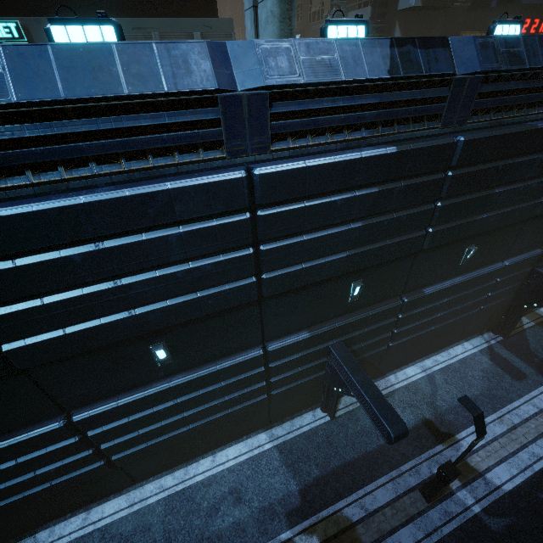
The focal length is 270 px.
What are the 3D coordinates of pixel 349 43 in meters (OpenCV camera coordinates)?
(1.71, -5.02, 5.98)

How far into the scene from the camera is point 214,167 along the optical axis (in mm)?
5781

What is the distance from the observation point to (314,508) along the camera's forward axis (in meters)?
10.5

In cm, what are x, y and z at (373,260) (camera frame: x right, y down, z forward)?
(332, -34, 881)

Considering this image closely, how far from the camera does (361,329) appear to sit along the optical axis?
36.2ft

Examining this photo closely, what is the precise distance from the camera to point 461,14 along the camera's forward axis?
59.6 feet

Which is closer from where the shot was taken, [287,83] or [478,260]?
[287,83]

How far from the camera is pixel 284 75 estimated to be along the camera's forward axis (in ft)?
18.1

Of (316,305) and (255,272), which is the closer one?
(255,272)

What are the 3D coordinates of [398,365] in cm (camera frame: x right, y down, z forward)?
(691, 511, 1480)

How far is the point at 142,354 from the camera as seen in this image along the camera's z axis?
757 cm

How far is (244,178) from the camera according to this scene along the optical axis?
573 cm

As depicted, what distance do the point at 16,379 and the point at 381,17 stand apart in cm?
2415

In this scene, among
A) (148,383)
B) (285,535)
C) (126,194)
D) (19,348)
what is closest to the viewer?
(126,194)

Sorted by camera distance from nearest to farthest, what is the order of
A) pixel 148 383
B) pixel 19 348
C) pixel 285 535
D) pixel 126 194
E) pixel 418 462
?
pixel 126 194 → pixel 19 348 → pixel 148 383 → pixel 285 535 → pixel 418 462

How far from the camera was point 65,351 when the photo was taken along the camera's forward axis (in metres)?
6.38

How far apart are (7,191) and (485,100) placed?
37.4ft

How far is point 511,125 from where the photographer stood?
829 cm

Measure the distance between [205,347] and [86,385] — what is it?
10.8 ft

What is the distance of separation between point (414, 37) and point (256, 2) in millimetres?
4248

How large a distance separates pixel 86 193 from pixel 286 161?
4.04m

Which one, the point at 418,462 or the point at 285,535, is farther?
the point at 418,462

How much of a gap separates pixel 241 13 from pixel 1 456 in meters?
53.8
